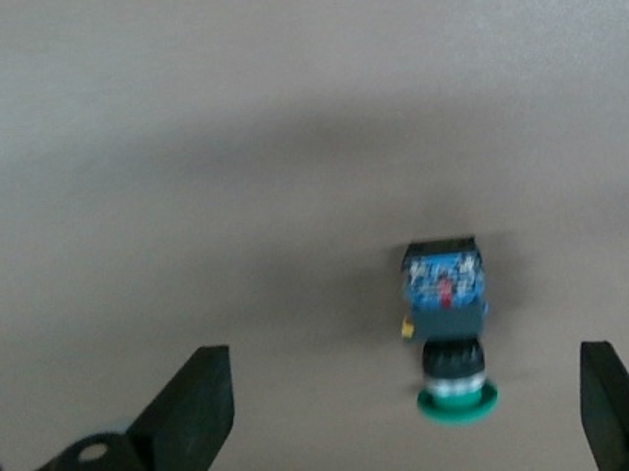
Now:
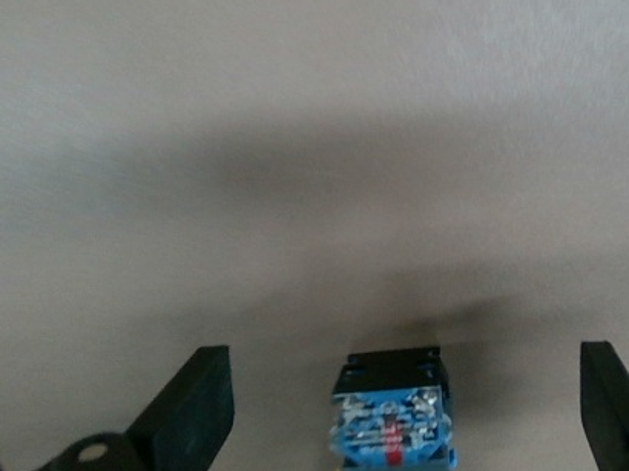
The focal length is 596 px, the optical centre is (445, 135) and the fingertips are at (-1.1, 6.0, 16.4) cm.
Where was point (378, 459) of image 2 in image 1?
[434, 304]
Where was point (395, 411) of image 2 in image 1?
[446, 272]
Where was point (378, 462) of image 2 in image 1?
[434, 306]
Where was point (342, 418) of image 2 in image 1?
[410, 276]
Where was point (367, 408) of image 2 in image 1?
[427, 269]
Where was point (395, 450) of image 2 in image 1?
[446, 298]
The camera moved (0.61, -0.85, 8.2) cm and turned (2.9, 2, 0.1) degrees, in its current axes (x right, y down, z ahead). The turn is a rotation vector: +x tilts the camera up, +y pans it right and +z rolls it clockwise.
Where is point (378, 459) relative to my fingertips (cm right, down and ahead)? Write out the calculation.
In image 1: (434, 304)
Lens distortion: small
With the camera's turn undone = (434, 304) rotated by (-2.9, -2, -0.1) degrees = (413, 337)
Parallax in y = 337 - 459 = -122 px
Pixels from centre = 337 - 135 = 202 px
Depth = (focal length * move down - pixels from centre * move ahead) / parallax = (596 * (-0.85) - 202 * 8.2) / (-122) = (-506.6 - 1656.4) / (-122) = -2163 / (-122) = 17.7 cm
Right of the camera = (x - centre x) * depth / focal length = (378 - 445) * 17.7 / 596 = -2.0 cm
Down from the camera = (y - centre y) * depth / focal length = (459 - 135) * 17.7 / 596 = 9.6 cm
Offset = (right, down, depth) - fingertips = (-2.0, 9.6, 17.7) - (-1.1, 6.0, 16.4) = (-0.9, 3.6, 1.3) cm
Between the fingers? no
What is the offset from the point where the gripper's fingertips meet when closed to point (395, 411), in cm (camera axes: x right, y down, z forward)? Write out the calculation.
In image 1: (446, 272)
Lens distortion: small
With the camera's turn undone = (446, 272) rotated by (-2.9, -2, -0.1) degrees = (425, 304)
Parallax in y = 304 - 411 = -107 px
Pixels from centre = 304 - 135 = 169 px
Depth = (focal length * move down - pixels from centre * move ahead) / parallax = (596 * (-0.85) - 169 * 8.2) / (-107) = (-506.6 - 1385.8) / (-107) = -1892.4 / (-107) = 17.7 cm
Right of the camera = (x - centre x) * depth / focal length = (395 - 445) * 17.7 / 596 = -1.5 cm
Down from the camera = (y - centre y) * depth / focal length = (411 - 135) * 17.7 / 596 = 8.2 cm
Offset = (right, down, depth) - fingertips = (-1.5, 8.2, 17.7) - (-1.1, 6.0, 16.4) = (-0.4, 2.2, 1.3) cm
Between the fingers? no
